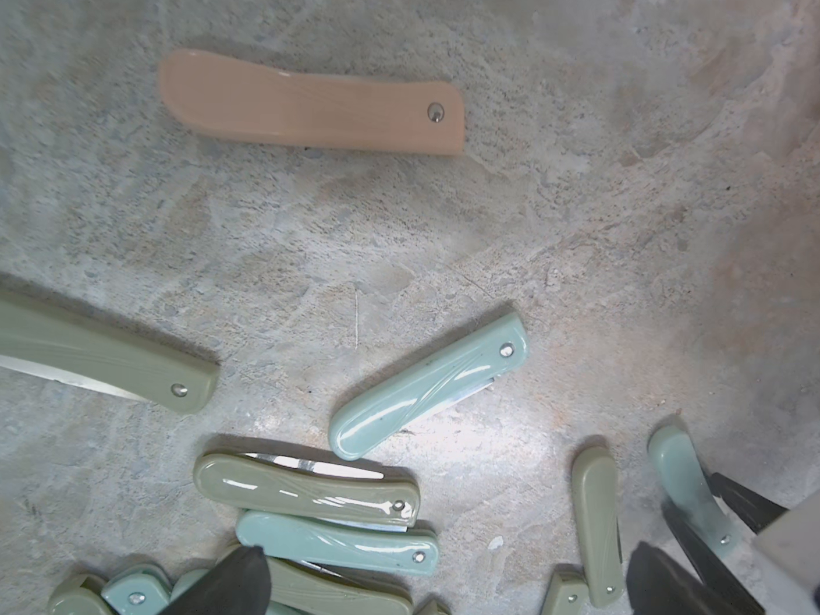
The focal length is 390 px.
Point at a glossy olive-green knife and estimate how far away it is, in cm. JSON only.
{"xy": [17, 332], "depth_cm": 13.5}
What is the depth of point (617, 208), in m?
0.167
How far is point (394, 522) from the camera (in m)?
0.185
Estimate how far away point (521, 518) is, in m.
0.209
